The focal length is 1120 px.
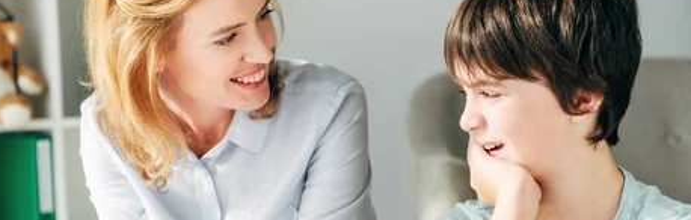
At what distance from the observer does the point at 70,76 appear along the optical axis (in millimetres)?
2177

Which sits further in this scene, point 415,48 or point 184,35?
point 415,48

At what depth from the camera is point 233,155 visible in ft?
5.05

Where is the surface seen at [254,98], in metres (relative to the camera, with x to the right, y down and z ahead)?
(-0.12, -0.01, 1.44)

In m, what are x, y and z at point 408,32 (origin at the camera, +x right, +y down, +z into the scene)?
(0.12, -0.15, 2.14)

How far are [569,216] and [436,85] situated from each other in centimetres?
33

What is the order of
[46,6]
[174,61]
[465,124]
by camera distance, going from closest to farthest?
[465,124]
[174,61]
[46,6]

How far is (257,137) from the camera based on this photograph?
153 centimetres

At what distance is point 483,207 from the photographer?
134 cm

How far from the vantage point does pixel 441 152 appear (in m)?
1.47

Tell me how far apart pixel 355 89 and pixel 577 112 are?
0.40 m

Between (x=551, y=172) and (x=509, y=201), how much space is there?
9 centimetres

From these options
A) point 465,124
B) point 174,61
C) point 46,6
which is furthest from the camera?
point 46,6

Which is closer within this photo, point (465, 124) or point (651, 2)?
point (465, 124)

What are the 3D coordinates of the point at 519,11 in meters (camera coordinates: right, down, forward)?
(0.19, -0.11, 1.21)

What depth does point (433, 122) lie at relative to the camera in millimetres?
1509

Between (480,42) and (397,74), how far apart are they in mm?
940

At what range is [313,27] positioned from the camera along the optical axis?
6.92 feet

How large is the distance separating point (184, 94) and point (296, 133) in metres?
0.16

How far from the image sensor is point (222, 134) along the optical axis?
5.16 ft

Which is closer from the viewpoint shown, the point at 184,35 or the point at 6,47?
the point at 184,35

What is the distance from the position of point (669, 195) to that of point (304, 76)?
0.53m

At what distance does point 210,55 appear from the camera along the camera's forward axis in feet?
4.61
